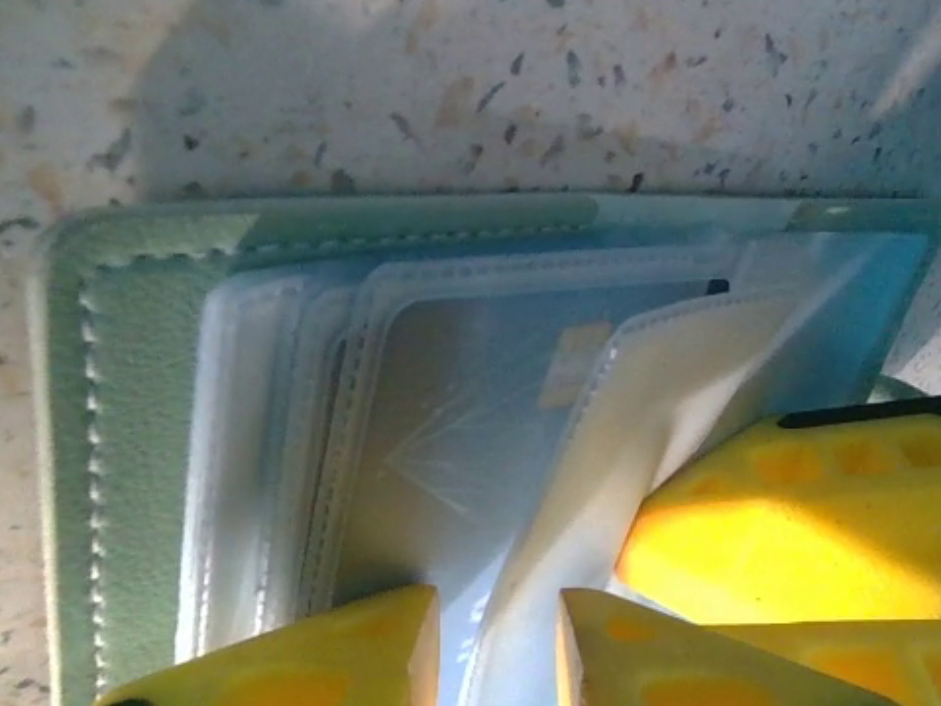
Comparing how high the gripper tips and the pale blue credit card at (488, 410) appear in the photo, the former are lower.
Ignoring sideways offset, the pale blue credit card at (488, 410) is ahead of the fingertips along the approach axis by 1 cm.
